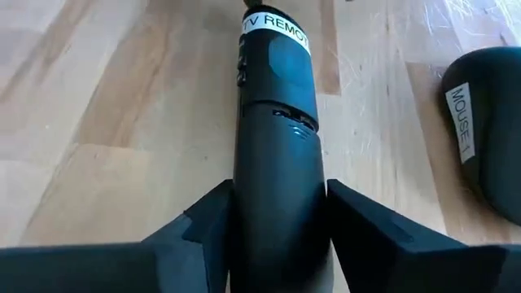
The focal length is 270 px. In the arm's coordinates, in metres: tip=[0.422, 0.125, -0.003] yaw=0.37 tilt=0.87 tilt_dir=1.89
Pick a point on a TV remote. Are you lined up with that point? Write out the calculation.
TV remote: pixel (273, 146)
Going straight down, the gripper lands at: (285, 191)
Offset right in the image ≈ -0.008 m
Offset up in the image ≈ 0.008 m
Image right, in the arm's axes = (cos(yaw), sin(yaw)) = (cos(0.37), sin(0.37)) = (0.932, 0.362)
Image up, in the arm's axes = (-sin(yaw), cos(yaw)) = (-0.362, 0.932)
Move = offset right × image right + offset up × image up = -0.008 × (0.932, 0.362) + 0.008 × (-0.362, 0.932) = (-0.010, 0.005) m
Target = tip + move = (0.422, 0.125) + (-0.010, 0.005) = (0.412, 0.130) m
Distance to move = √((-0.010)² + 0.005²) = 0.011 m
Lined up (within 0.02 m)? 0.011 < 0.02, so yes
